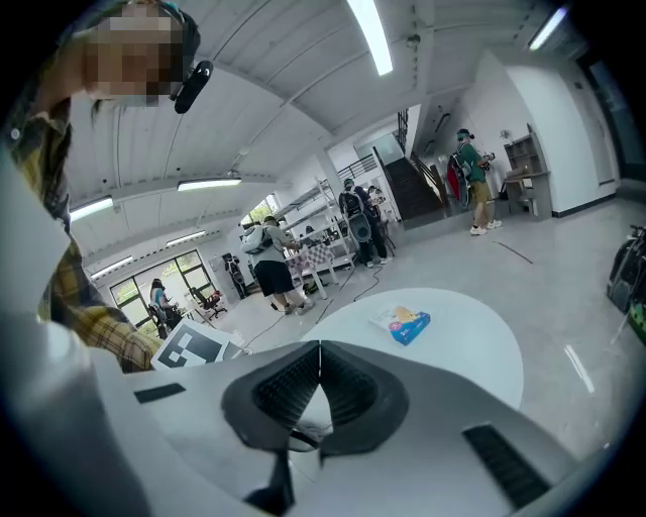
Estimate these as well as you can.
the surface at (239, 204) behind the surface at (354, 223) (depth) - 6.1 ft.
nearest pick (the surface at (360, 214), the surface at (230, 328)) - The surface at (360, 214).
further back: the surface at (453, 288) or the surface at (263, 178) - The surface at (263, 178).
camera range to the surface at (368, 249) - 8.8 ft.
